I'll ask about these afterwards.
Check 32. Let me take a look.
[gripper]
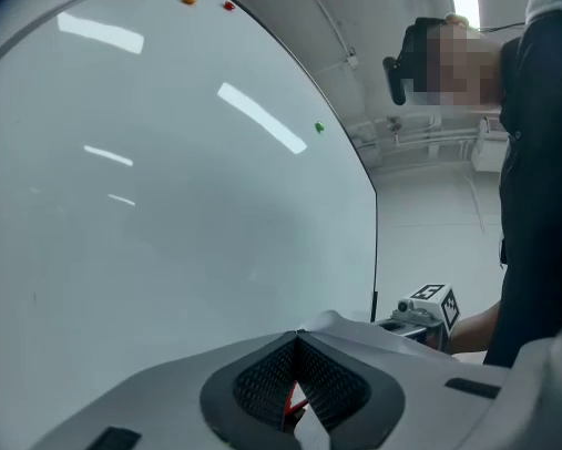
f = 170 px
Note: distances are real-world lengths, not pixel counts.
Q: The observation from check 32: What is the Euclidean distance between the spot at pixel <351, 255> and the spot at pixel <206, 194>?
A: 48.3 cm.
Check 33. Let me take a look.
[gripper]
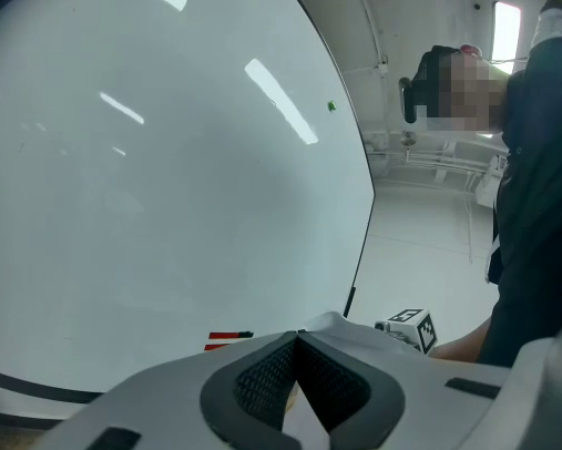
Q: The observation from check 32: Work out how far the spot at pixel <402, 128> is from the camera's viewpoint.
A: 178.2 cm.
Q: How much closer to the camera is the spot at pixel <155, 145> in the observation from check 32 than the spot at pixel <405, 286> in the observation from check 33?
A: 157.3 cm.
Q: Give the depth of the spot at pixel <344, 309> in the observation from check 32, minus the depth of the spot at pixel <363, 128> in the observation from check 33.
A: -143.0 cm.
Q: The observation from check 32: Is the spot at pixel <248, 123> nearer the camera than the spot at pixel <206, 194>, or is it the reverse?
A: The spot at pixel <206, 194>.
